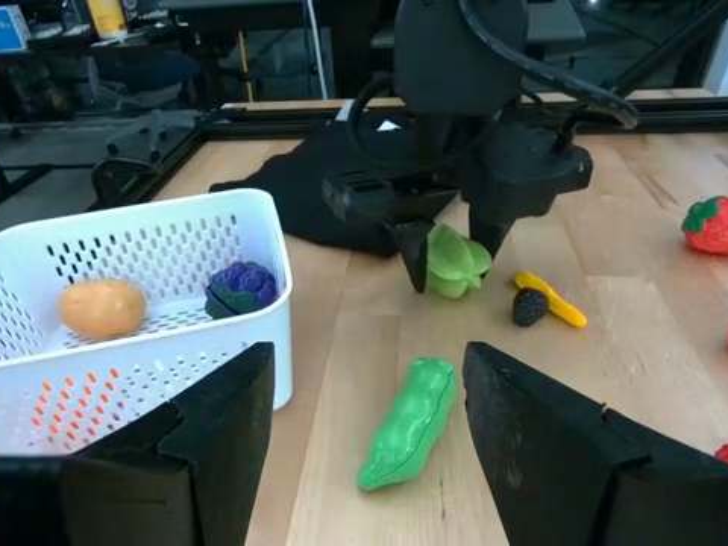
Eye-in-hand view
The green pea pod @ [414, 423] is at a depth of 10 inches.
The overall length of the green pea pod @ [414, 423] works out to 3 inches.
The green pea pod @ [414, 423] is roughly 1 inch across.
The distance of the green pea pod @ [414, 423] from the black cloth @ [288, 176] is about 14 inches.
